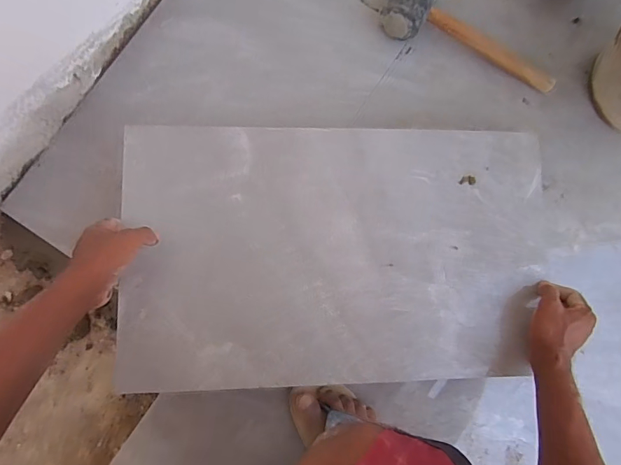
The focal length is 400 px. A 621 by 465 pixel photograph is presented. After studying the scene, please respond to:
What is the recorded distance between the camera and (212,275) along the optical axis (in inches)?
21.32

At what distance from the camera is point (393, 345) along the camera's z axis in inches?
21.07

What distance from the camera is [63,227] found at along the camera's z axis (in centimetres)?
63.6

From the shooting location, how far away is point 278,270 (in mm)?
547

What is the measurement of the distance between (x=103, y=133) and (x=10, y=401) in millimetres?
419

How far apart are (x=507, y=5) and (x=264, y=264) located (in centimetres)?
59.2

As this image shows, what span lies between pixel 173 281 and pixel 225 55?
372 mm

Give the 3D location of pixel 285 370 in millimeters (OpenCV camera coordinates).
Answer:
(-32, 184, 527)

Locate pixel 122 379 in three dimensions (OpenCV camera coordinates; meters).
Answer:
(-0.238, 0.187, 0.509)

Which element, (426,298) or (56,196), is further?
(56,196)

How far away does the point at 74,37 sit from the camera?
566 millimetres

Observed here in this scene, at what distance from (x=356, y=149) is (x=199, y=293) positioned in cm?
29.2

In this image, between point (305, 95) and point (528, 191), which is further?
point (305, 95)

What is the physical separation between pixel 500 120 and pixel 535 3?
0.692 ft

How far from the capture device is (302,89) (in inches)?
26.23

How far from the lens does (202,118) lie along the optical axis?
2.134ft

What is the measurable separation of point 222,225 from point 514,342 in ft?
1.449

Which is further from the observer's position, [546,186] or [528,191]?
[546,186]

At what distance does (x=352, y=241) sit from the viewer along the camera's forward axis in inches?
22.05

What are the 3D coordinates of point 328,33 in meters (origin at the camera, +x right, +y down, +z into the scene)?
(0.031, -0.322, 0.677)

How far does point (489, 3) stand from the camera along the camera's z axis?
0.688m
